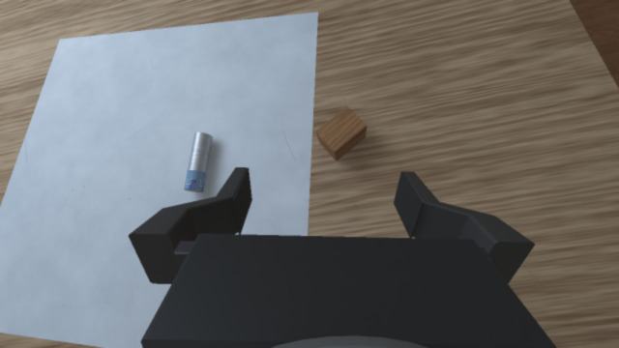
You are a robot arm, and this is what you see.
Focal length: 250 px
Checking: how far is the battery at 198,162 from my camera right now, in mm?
289 mm.
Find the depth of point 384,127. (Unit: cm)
Maybe 28.4 cm.
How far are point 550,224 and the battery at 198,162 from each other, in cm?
Straight line: 36.6 cm.
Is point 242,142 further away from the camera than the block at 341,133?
yes
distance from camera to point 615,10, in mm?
The camera is 1029 mm from point 615,10.
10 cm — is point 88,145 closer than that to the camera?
no
